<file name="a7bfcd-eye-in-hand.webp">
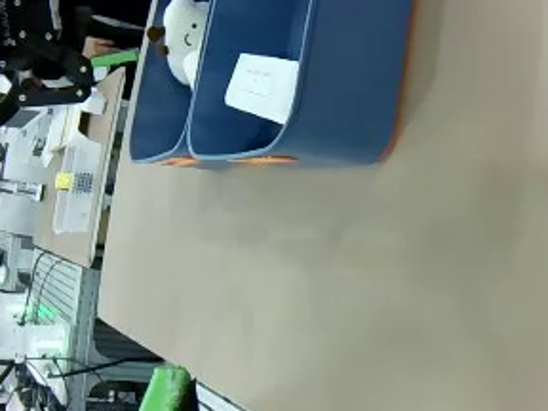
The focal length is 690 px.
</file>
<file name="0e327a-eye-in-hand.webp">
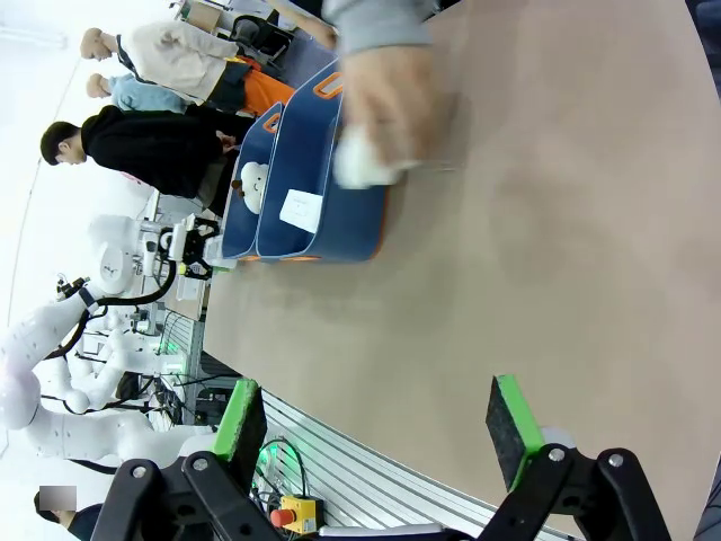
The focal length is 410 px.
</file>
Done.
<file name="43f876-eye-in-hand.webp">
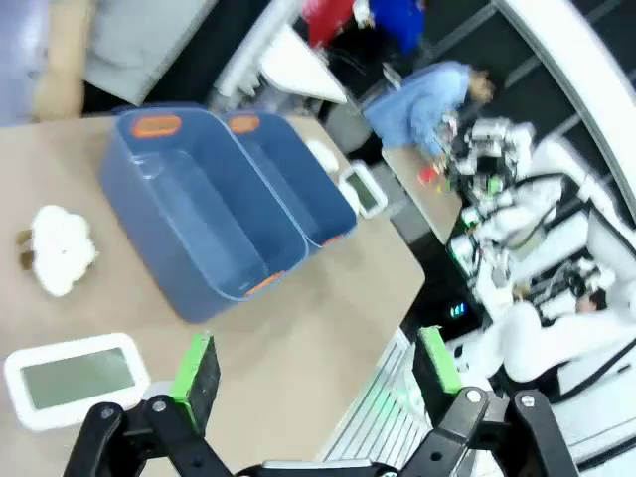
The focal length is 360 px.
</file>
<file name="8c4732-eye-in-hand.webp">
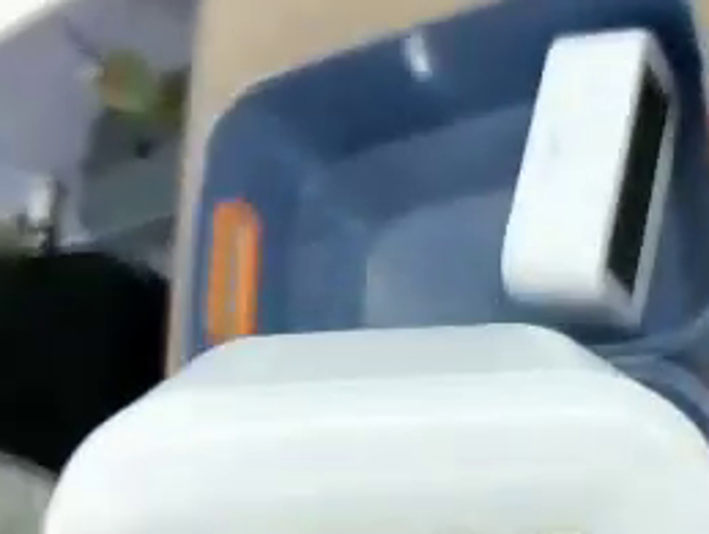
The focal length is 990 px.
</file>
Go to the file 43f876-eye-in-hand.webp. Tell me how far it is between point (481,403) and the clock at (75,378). 12.2 inches.
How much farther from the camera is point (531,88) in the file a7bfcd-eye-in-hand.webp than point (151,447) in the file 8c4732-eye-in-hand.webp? 12.3 inches.
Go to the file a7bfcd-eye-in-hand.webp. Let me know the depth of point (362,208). 21.3 inches.
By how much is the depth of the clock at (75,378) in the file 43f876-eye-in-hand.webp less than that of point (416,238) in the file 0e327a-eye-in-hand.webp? 8.8 inches.
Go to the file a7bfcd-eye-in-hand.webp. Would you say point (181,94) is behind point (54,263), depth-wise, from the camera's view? No.
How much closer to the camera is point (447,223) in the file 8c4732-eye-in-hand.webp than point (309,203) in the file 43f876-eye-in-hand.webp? 6.3 inches.
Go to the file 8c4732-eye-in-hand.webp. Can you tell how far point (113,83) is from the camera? 59.3 inches.
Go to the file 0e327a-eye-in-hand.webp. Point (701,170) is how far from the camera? 8.5 inches.
